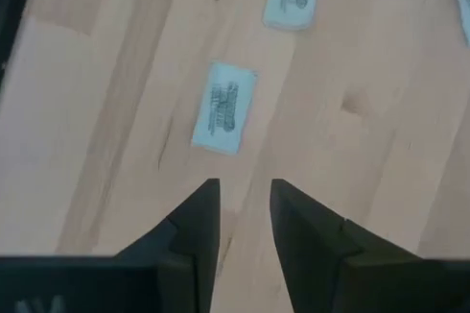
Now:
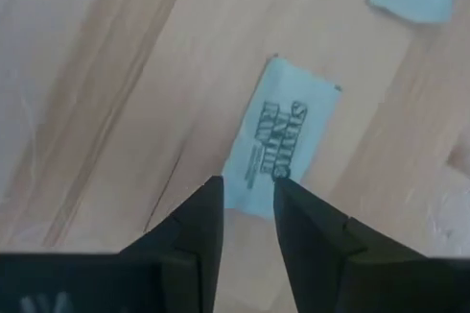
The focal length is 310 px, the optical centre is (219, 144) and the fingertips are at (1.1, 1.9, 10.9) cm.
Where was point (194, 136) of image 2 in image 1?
[177, 111]
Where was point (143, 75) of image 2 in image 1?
[146, 84]
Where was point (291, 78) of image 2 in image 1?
[225, 71]
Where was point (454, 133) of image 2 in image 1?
[340, 90]
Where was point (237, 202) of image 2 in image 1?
[205, 142]
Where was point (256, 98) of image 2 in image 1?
[208, 85]
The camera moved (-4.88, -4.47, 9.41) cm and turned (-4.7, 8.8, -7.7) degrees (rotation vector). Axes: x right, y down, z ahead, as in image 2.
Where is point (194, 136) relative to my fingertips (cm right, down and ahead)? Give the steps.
Same point in image 1: (177, 111)
Lens distortion: small
With the camera's turn undone = (177, 111) rotated by (4.7, -8.8, 7.7) degrees = (133, 75)
Shift in x = 133 - 194 = -61 px
Pixels from centre = 133 - 219 = -86 px
Depth = (focal length × move right - pixels from centre × move ahead) / shift = (310 × (-4.88) - (-86) × 9.41) / (-61) = (-1512.8 - (-809.26)) / (-61) = -703.54 / (-61) = 11.5 cm
Right of the camera = (x - centre x) × depth / focal length = (194 - 219) × 11.5 / 310 = -0.9 cm
Down from the camera = (y - centre y) × depth / focal length = (136 - 144) × 11.5 / 310 = -0.3 cm
Offset = (right, down, depth) - fingertips = (-0.9, -0.3, 11.5) - (1.1, 1.9, 10.9) = (-2.0, -2.2, 0.6) cm
Between the fingers? maybe
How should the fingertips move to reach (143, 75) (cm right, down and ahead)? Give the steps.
Same point in image 1: (146, 84)
Lens distortion: small
With the camera's turn undone = (146, 84) rotated by (4.7, -8.8, 7.7) degrees = (103, 40)
Shift in x = 103 - 143 = -40 px
Pixels from centre = 103 - 219 = -116 px
Depth = (focal length × move right - pixels from centre × move ahead) / shift = (310 × (-4.88) - (-116) × 9.41) / (-40) = (-1512.8 - (-1091.56)) / (-40) = -421.24 / (-40) = 10.5 cm
Right of the camera = (x - centre x) × depth / focal length = (143 - 219) × 10.5 / 310 = -2.6 cm
Down from the camera = (y - centre y) × depth / focal length = (75 - 144) × 10.5 / 310 = -2.3 cm
Offset = (right, down, depth) - fingertips = (-2.6, -2.3, 10.5) - (1.1, 1.9, 10.9) = (-3.7, -4.2, -0.4) cm
Between the fingers? no
